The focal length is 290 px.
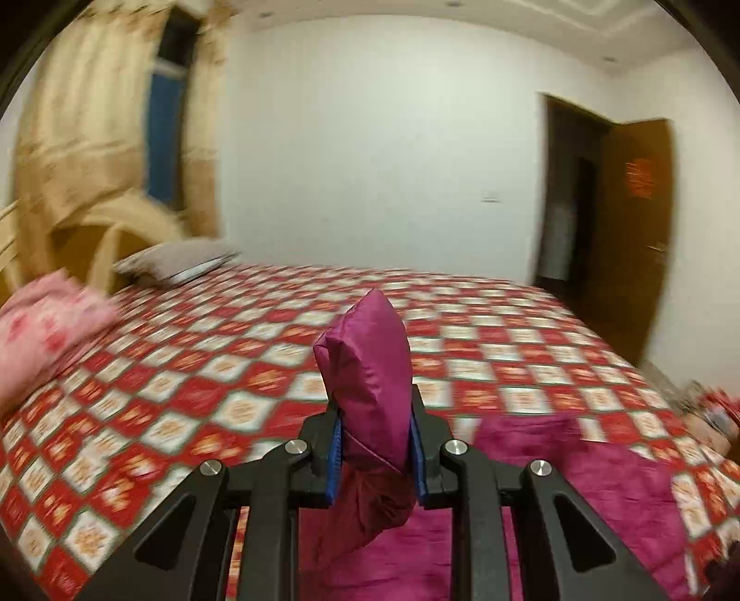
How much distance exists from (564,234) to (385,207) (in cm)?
304.8

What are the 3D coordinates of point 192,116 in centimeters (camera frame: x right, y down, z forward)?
(-115.1, -128.4, 118.5)

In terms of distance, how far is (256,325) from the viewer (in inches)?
27.56

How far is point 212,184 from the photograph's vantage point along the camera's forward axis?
1507 mm

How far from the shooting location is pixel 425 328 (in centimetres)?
72.6

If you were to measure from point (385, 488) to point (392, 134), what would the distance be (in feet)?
7.301

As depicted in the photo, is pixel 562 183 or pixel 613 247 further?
pixel 562 183

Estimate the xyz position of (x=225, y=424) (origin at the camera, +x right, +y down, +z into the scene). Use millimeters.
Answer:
(-231, 165, 379)

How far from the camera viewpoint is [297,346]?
2.030 ft

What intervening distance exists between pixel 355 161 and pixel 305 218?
22.81 inches

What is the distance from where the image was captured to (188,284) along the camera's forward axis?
1.038m

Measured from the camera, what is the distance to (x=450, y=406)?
44.3 cm

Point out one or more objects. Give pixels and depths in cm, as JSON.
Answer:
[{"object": "sleeve", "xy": [368, 365], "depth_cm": 9.5}]

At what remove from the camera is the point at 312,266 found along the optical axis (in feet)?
4.348

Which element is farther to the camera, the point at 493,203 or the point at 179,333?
the point at 493,203

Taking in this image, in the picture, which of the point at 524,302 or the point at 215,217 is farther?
the point at 215,217

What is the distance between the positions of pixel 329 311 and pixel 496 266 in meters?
1.774

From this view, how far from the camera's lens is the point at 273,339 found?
0.637m
